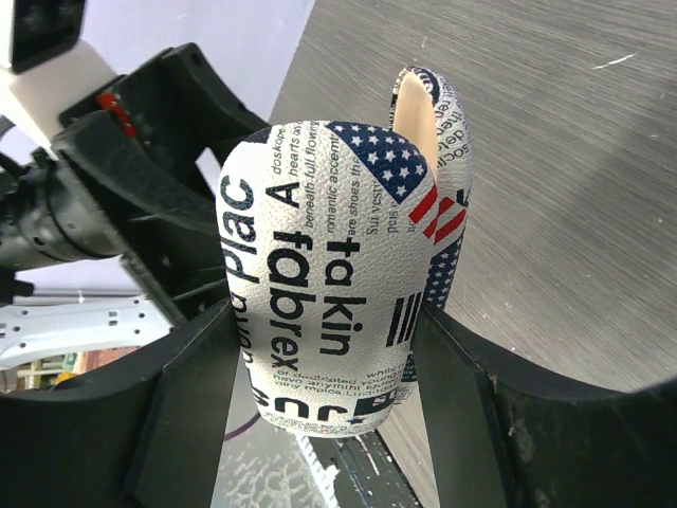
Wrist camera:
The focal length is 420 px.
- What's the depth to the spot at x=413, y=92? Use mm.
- approx. 130 millimetres
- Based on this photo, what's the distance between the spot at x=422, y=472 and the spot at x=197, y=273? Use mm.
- approx. 309 millimetres
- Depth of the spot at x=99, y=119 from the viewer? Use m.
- approx. 0.147 metres
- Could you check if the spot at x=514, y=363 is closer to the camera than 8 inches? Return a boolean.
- true
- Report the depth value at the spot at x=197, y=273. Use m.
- approx. 0.183 metres
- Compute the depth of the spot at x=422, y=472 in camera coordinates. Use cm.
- approx. 38.1 centimetres
